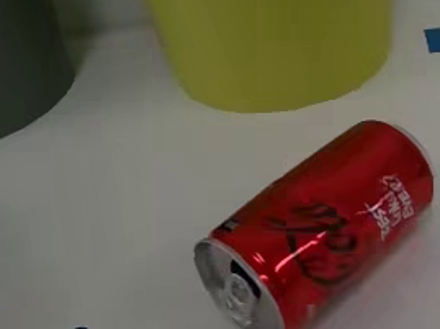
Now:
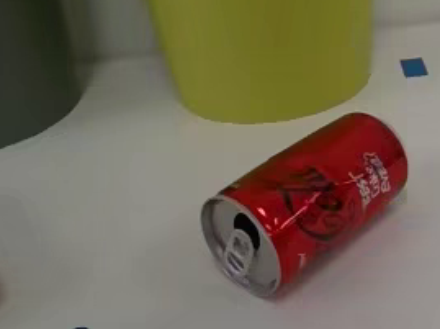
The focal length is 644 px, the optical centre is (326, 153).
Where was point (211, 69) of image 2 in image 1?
[211, 55]
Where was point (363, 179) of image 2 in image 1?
[382, 208]
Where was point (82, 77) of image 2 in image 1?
[77, 54]
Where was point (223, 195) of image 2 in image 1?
[215, 238]
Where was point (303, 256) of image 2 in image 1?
[311, 305]
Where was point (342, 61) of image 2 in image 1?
[358, 40]
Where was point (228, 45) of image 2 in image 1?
[227, 29]
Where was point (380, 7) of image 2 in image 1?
out of view
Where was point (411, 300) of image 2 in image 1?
out of view
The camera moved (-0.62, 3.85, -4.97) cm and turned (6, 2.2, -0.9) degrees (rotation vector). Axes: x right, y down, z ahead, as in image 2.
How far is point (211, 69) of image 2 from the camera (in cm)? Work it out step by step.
Same point in image 1: (211, 55)
Lens distortion: small
Corrected for the turn = (211, 55) rotated by (-6, -2.2, 0.9) degrees = (188, 121)
Parallax in y = 121 - 69 = 52 px
Pixels from centre = 121 - 153 = -32 px
Depth = (focal length * move down - pixels from centre * move ahead) / parallax = (644 * 3.85 - (-32) * (-4.97)) / 52 = (2479.4 - 159.04) / 52 = 2320.36 / 52 = 44.6 cm
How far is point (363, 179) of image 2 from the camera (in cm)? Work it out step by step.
Same point in image 1: (382, 208)
Lens distortion: small
Corrected for the turn = (382, 208) rotated by (-6, -2.2, 0.9) degrees = (356, 277)
Parallax in y = 277 - 179 = 98 px
Pixels from centre = 277 - 153 = 124 px
Depth = (focal length * move down - pixels from centre * move ahead) / parallax = (644 * 3.85 - 124 * (-4.97)) / 98 = (2479.4 - (-616.28)) / 98 = 3095.68 / 98 = 31.6 cm
